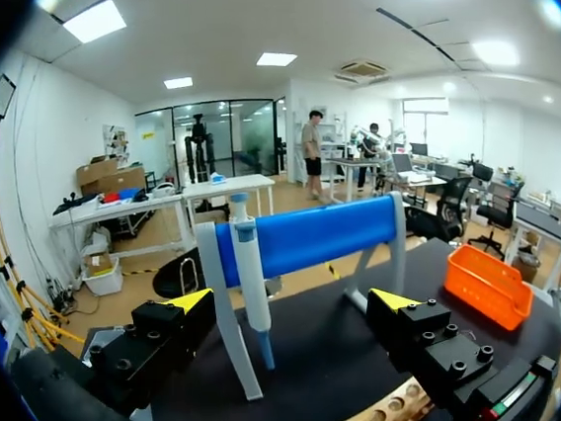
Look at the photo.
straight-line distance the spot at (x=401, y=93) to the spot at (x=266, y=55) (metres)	3.80
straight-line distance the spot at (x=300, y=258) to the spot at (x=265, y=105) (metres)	6.13
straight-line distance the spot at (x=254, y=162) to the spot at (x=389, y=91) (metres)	4.31
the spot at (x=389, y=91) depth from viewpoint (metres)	4.30
